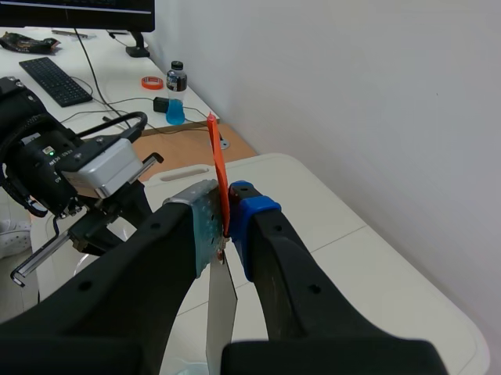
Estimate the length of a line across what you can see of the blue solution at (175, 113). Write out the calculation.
Actual size ≈ 9.0 cm
Endpoints: (175, 99), (175, 124)
Size in the image = 124 − 99 = 25 px
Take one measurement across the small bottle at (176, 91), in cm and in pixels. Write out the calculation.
Actual size ≈ 22.6 cm
Endpoints: (176, 124), (177, 61)
Size in the image = √((177 − 176)² + (124 − 61)²) = 63 px
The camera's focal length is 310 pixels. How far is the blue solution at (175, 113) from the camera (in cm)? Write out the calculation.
Distance = focal length × actual size ÷ size in the image = 310 × 9.0 ÷ 25 = 111.6 cm
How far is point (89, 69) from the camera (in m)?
1.313
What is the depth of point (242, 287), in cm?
45.8
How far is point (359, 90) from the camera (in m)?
0.691
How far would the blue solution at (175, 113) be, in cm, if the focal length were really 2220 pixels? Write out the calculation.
Distance = focal length × actual size ÷ size in the image = 2220 × 9.0 ÷ 25 = 799.2 cm
